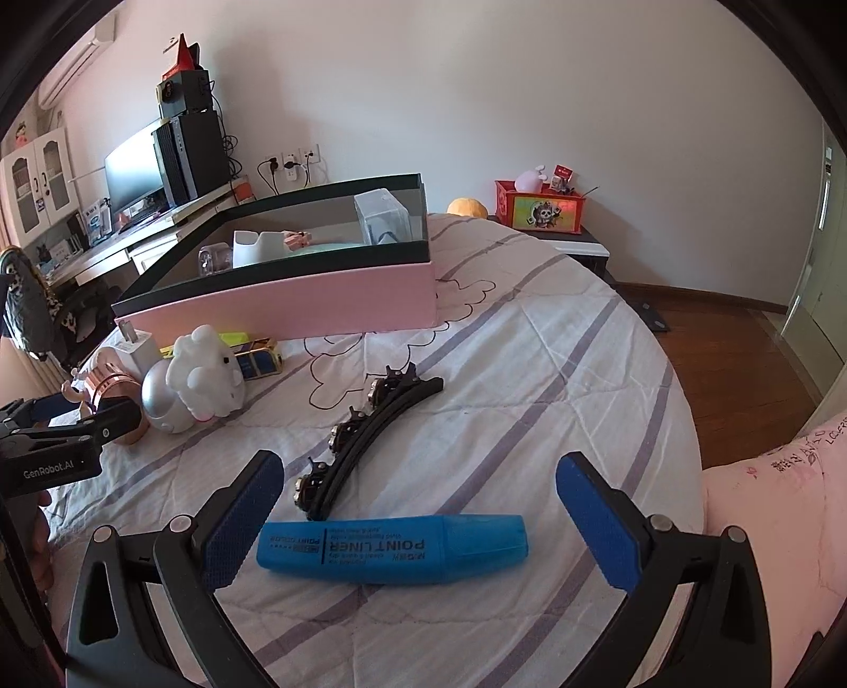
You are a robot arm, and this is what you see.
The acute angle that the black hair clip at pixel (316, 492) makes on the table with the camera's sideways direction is 55°.
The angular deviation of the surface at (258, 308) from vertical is 1°.
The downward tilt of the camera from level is 39°.
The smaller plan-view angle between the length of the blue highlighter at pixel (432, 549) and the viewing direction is 88°.
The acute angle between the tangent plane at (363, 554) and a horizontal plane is 4°.
